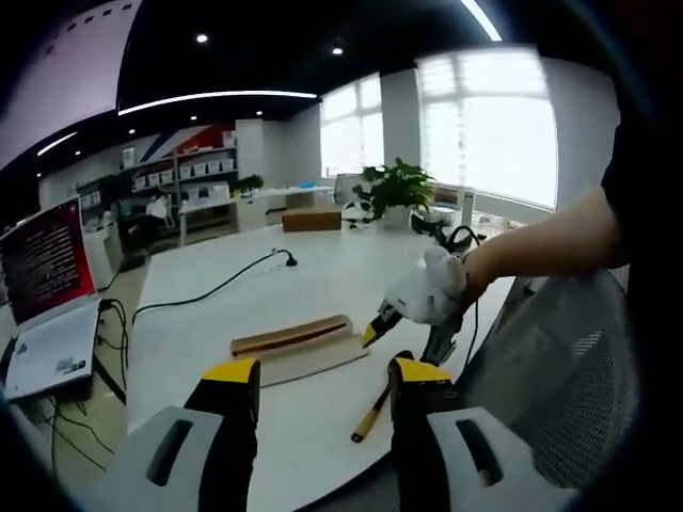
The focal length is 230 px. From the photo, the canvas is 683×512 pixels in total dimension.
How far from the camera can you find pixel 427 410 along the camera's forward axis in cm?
6.0

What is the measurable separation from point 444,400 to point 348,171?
4.023 meters

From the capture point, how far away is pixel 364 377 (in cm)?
32.6

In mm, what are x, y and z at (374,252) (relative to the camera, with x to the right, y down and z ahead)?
(151, -25, 839)

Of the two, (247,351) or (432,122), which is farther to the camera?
(432,122)

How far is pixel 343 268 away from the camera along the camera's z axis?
0.715m

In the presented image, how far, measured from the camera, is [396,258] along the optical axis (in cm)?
77.4

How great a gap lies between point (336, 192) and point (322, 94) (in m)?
2.478

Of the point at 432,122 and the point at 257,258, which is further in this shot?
the point at 432,122

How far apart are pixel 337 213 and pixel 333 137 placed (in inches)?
136.85

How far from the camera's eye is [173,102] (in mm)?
3045

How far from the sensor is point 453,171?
2.175m

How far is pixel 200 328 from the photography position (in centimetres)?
43.2

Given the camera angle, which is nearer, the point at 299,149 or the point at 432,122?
the point at 432,122

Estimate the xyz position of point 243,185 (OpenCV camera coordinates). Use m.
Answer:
(-1.410, -1.160, 3.204)

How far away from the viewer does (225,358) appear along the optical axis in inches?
13.96

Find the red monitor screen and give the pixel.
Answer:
[43,261]

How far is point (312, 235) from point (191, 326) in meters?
0.716
